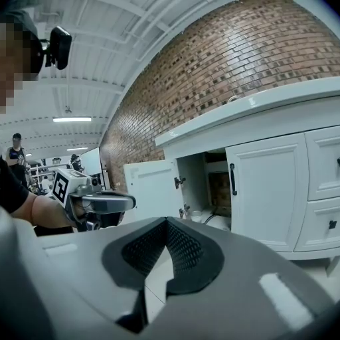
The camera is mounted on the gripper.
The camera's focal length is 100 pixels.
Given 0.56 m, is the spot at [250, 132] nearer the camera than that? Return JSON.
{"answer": true}

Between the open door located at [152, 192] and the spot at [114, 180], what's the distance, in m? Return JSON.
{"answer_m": 3.307}

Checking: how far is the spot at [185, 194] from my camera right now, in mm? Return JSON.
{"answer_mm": 610}

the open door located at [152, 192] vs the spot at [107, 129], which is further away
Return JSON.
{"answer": "spot at [107, 129]"}

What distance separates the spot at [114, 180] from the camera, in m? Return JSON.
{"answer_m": 3.172}

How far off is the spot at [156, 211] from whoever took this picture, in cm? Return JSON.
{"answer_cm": 43.9}

